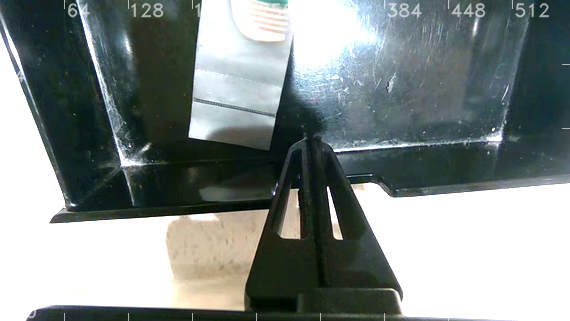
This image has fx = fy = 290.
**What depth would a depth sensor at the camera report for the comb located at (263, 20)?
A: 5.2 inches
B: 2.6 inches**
A

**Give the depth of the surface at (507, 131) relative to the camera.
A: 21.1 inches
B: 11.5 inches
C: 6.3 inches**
C

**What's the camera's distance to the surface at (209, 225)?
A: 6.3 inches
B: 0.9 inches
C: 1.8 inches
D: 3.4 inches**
A

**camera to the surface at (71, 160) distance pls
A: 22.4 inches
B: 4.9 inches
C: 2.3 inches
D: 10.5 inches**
B

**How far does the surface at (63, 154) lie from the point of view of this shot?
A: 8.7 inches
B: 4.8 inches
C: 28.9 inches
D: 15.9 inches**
B

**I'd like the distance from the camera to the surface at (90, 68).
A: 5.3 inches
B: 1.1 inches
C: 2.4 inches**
A

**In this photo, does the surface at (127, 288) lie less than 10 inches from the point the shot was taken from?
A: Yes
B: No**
A

